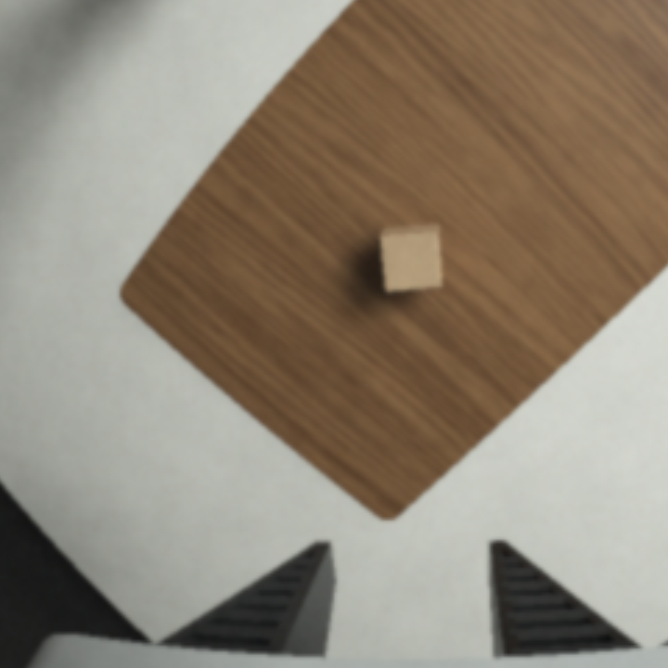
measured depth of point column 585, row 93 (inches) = 15.2
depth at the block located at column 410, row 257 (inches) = 15.9
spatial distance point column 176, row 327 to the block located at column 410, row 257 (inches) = 7.3
